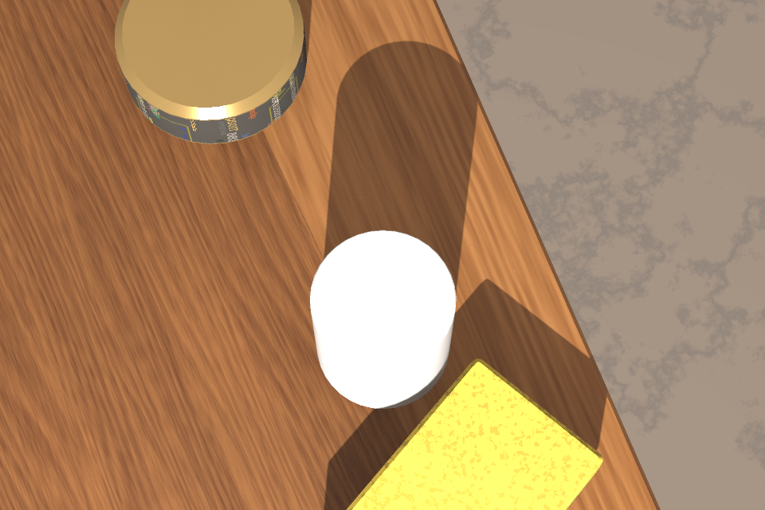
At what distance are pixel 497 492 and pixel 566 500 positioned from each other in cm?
2.8

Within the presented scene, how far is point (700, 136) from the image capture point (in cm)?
156.9

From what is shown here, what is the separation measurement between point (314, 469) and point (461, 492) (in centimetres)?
7.0

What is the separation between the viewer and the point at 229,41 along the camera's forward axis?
2.269ft

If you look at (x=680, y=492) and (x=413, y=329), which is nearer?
(x=413, y=329)

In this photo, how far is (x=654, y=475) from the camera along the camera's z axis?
1457 millimetres

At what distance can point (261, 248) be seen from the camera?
69.7 cm

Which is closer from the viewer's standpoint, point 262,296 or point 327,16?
point 262,296

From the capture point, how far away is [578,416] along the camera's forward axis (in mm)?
672

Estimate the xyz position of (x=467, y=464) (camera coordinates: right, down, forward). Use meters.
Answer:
(0.035, 0.086, 0.636)

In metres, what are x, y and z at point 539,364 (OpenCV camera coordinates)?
(0.069, 0.048, 0.680)

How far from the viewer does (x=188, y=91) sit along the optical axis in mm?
684

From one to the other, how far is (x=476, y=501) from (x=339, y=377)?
3.00 inches

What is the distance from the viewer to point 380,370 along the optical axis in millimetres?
612

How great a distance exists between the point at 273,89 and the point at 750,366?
36.06 inches

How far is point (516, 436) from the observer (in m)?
0.64

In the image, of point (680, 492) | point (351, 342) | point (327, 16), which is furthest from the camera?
point (680, 492)
